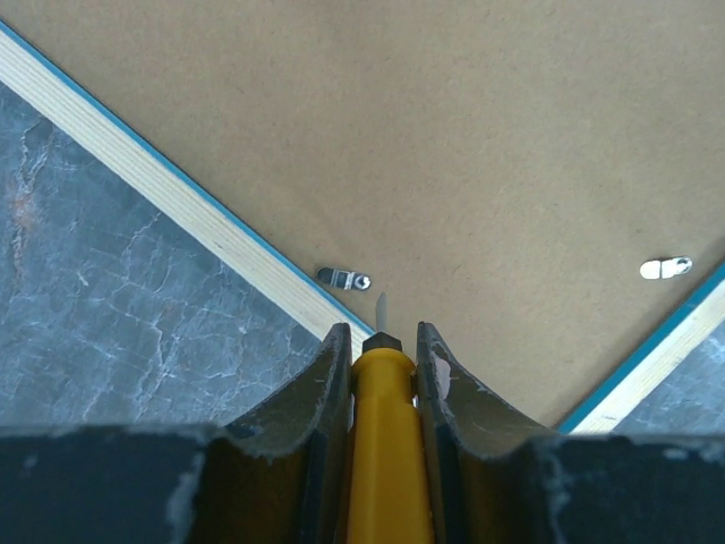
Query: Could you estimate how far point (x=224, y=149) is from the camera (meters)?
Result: About 0.201 m
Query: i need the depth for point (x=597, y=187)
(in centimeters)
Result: About 20.2 cm
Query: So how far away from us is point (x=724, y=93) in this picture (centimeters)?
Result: About 19.4 cm
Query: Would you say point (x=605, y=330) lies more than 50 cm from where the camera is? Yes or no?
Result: No
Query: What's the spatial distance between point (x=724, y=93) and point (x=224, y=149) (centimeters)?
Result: About 20.8 cm
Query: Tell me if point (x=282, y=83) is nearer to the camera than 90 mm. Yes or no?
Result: No
